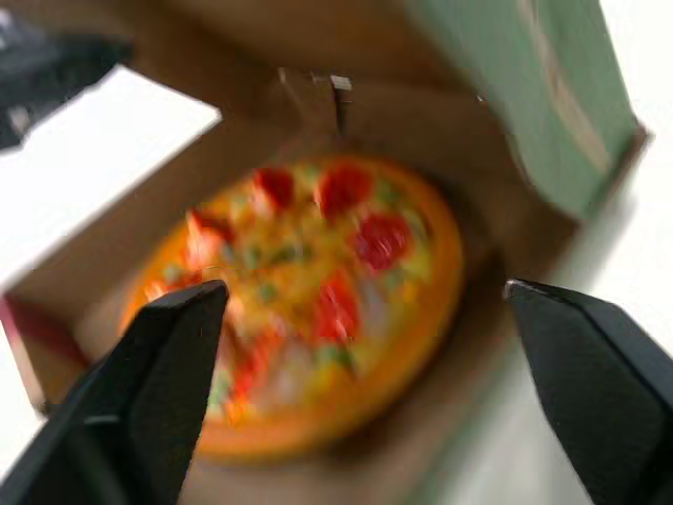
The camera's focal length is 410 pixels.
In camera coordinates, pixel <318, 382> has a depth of 15.3 cm.
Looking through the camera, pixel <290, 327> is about 17.4 cm away.
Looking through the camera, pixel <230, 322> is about 18.8 cm away.
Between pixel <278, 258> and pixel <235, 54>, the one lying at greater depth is pixel <235, 54>.
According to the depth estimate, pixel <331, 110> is 27.4 cm from the camera.
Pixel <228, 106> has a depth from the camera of 27.9 cm.
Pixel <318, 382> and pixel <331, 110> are 18.7 cm apart.
